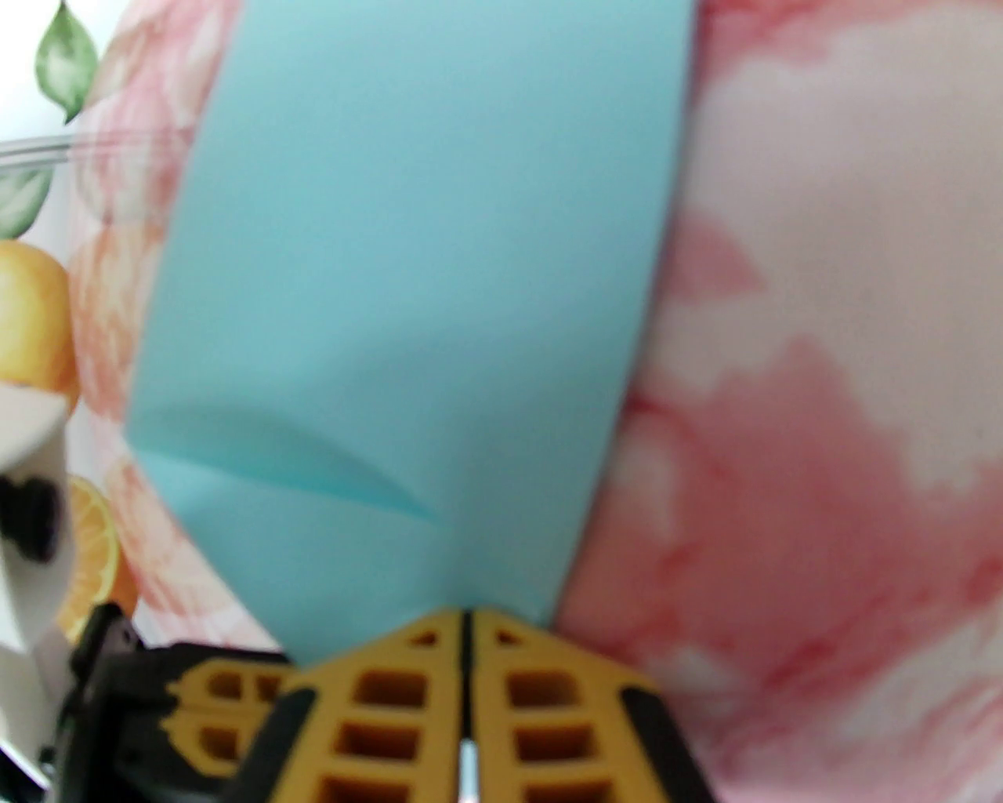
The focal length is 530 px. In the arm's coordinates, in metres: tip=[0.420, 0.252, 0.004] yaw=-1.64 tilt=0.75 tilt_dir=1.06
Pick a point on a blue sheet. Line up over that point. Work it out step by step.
Blue sheet: pixel (407, 275)
Where the gripper would land: (495, 637)
Error right in the picture ≈ -0.011 m
Error up in the picture ≈ 0.066 m
Picture right, in the arm's axes = (cos(yaw), sin(yaw)) = (cos(-1.64), sin(-1.64)) = (-0.069, -0.998)
Picture up, in the arm's axes = (-sin(yaw), cos(yaw)) = (0.998, -0.069)
Move = error right × picture right + error up × picture up = -0.011 × (-0.069, -0.998) + 0.066 × (0.998, -0.069) = (0.067, 0.006) m
New position = tip + move = (0.420, 0.252) + (0.067, 0.006) = (0.487, 0.258) m
Length of the move = √(0.067² + 0.006²) = 0.067 m
Lined up before the move (within 0.02 m)? 0.067 ≥ 0.02, so no
